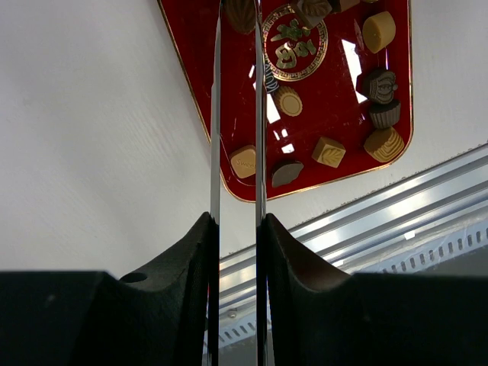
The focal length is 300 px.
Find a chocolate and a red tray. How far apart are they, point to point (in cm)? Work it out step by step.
Chocolate: pixel (385, 116), depth ≈ 24.4 cm
Red tray: pixel (334, 113), depth ≈ 25.7 cm
Offset in the image plane ≈ 3.8 cm
Depth offset = 25.7 - 24.4 = 1.3 cm
Straight-line distance = √(offset in the image plane² + depth offset²) = √(3.8² + 1.3²) = 4.0 cm
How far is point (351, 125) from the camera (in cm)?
26.3
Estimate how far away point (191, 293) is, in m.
0.073
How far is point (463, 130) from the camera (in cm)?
27.6
